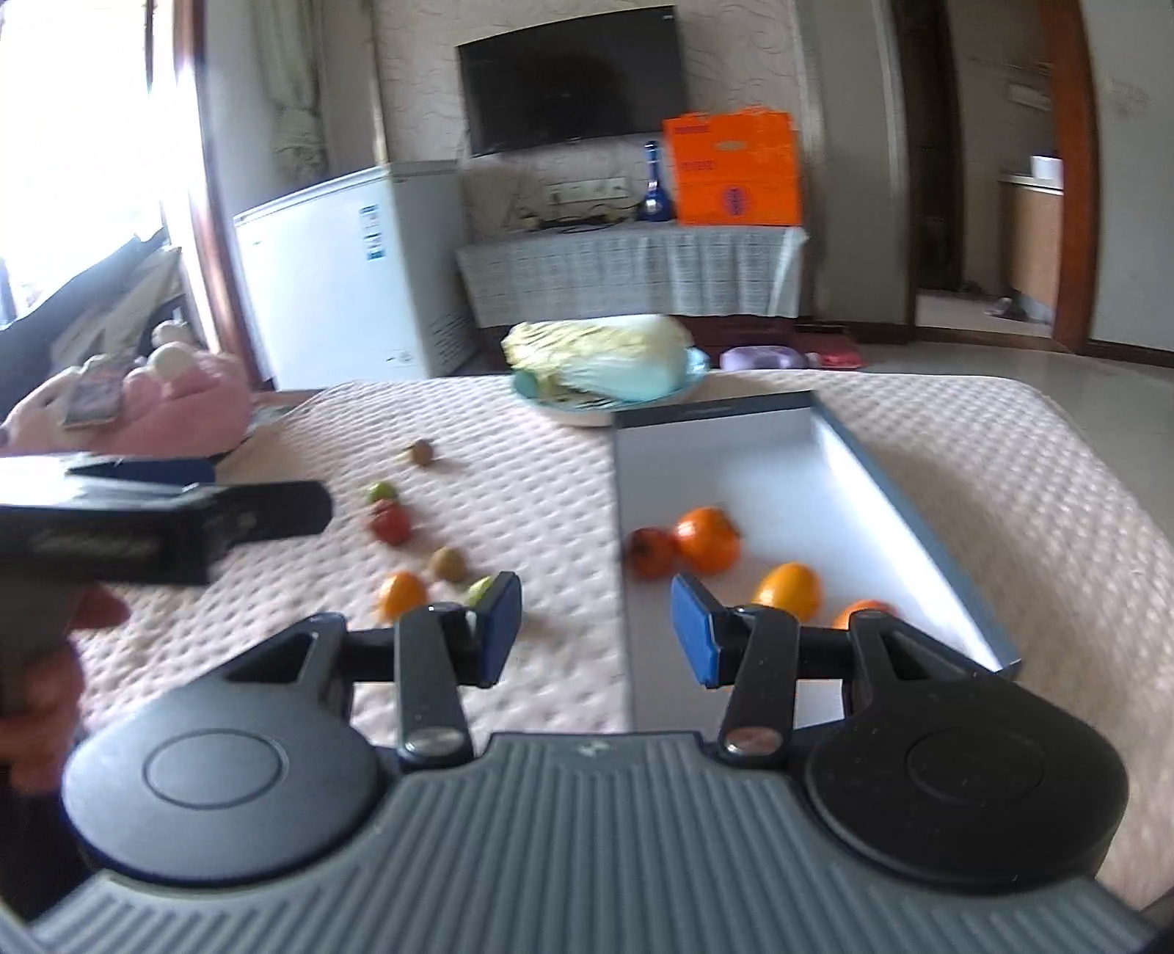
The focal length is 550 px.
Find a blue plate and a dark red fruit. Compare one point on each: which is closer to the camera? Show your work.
Blue plate: pixel (698, 367), depth ≈ 53.2 cm
Dark red fruit: pixel (650, 552), depth ≈ 29.8 cm
Compare the depths: 29.8 < 53.2
Closer to the camera: dark red fruit
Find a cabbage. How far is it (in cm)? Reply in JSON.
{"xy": [599, 359], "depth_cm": 51.6}
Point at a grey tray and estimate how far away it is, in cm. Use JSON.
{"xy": [903, 510], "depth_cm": 28.5}
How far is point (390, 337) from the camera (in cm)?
187.4
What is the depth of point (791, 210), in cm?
152.6
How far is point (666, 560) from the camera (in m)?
0.299
